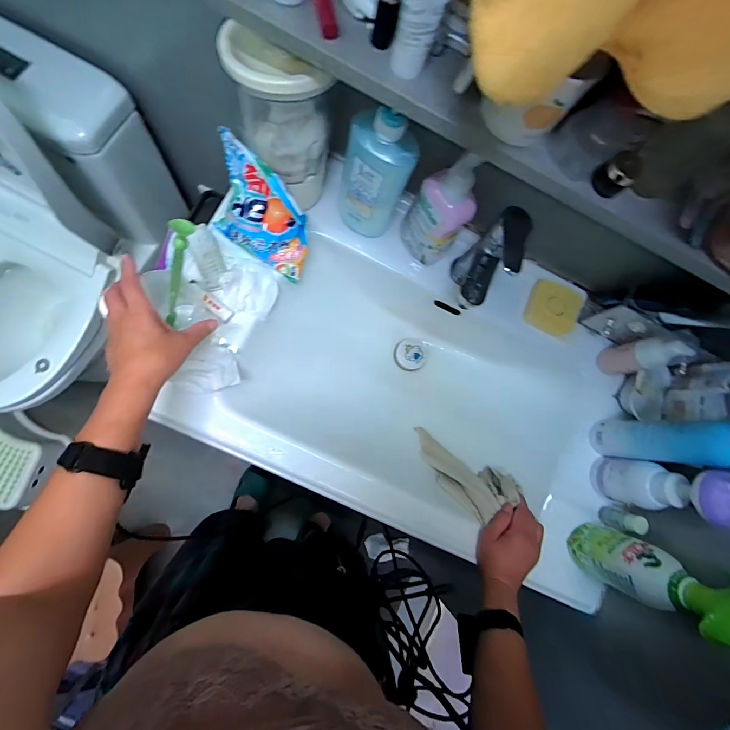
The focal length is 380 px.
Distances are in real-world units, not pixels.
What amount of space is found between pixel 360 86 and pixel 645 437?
1.916 feet

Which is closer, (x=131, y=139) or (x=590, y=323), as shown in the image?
(x=590, y=323)

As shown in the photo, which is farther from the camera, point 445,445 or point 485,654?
point 445,445

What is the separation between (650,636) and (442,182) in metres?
0.675

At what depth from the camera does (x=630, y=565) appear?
0.499m

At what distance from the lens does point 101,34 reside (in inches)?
26.84

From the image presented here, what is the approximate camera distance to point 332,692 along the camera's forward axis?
11.25 inches

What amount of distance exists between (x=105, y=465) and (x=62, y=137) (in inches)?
24.84

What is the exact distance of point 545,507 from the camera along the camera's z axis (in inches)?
25.97

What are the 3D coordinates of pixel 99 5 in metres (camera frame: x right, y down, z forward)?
(-0.443, -0.599, 0.633)

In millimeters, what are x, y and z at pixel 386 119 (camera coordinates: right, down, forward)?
(25, -275, 426)

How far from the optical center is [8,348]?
842mm

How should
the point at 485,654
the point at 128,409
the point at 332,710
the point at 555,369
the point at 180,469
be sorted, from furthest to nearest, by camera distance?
the point at 180,469
the point at 555,369
the point at 485,654
the point at 128,409
the point at 332,710

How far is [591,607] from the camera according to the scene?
23.40 inches

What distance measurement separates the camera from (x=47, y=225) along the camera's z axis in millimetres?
832

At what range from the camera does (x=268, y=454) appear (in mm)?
559

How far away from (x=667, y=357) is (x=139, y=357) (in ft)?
2.276

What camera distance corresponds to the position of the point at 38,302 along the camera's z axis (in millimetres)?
858

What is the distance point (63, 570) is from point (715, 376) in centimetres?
82.7

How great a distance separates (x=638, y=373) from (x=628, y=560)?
0.286 metres

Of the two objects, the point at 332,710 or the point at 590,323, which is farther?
the point at 590,323

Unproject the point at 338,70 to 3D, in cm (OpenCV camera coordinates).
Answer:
(-2.4, -26.5, 34.1)

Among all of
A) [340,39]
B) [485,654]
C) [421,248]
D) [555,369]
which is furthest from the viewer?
[555,369]
